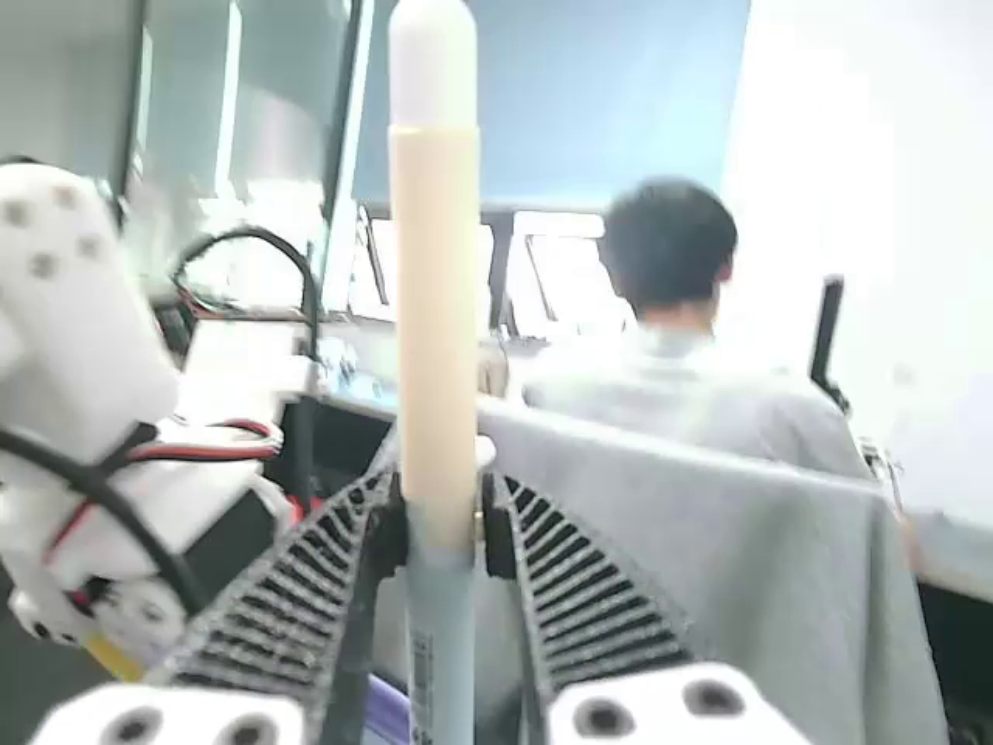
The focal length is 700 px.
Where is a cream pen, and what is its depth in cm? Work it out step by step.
Pixel: (432, 311)
Edges: (399, 372), (477, 372)
Size in pixels = 477 - 399 = 78 px
Real size ≈ 1.3 cm
Depth = focal length * real size / size in pixels = 700 * 1.3 / 78 = 11.7 cm
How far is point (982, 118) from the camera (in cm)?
174.9
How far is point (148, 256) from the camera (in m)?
2.58
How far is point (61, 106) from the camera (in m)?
2.45
